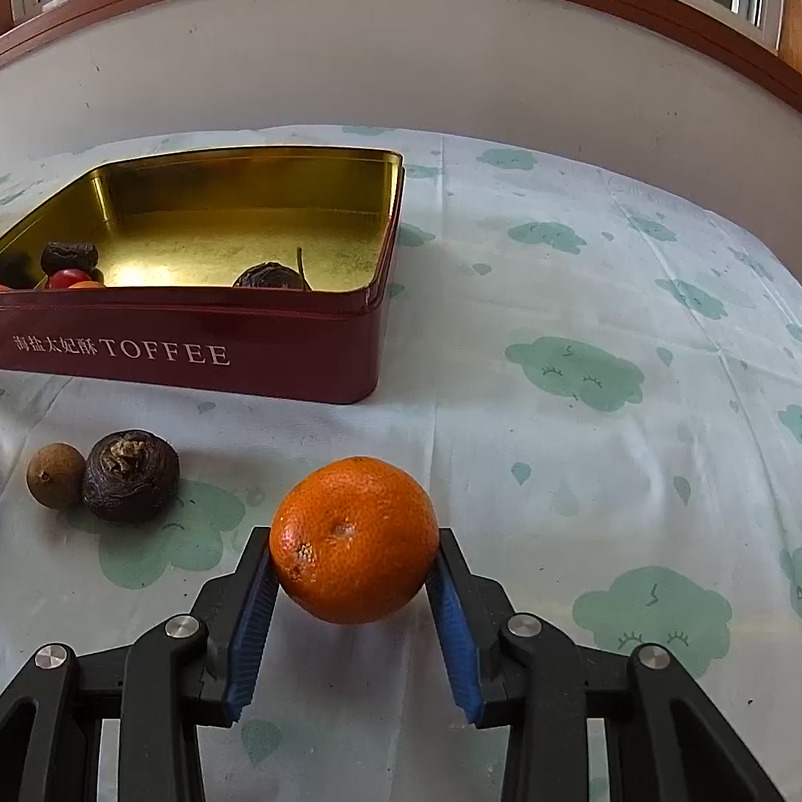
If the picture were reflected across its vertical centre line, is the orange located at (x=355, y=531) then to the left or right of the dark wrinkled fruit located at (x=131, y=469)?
left
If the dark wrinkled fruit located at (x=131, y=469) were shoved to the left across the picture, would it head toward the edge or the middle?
the edge
